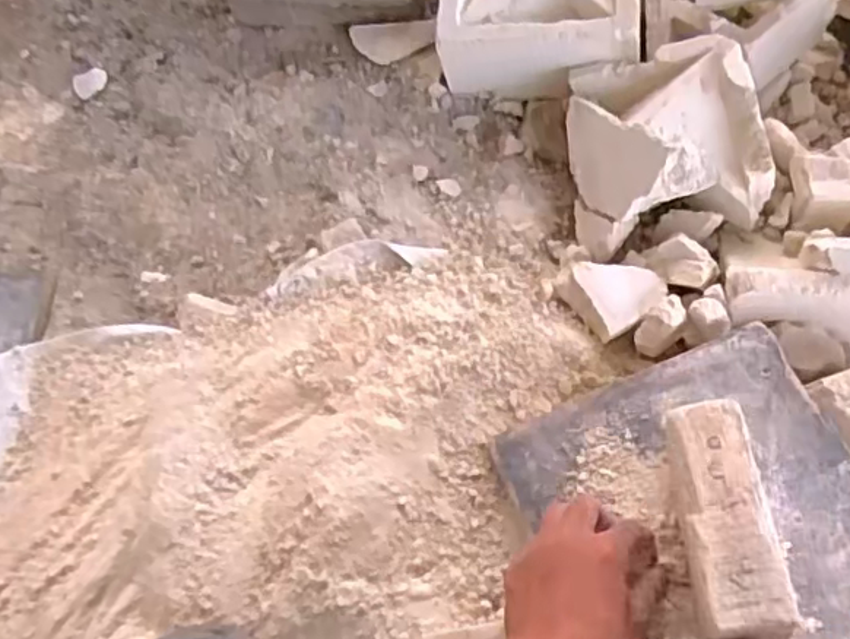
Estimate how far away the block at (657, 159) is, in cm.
77.5
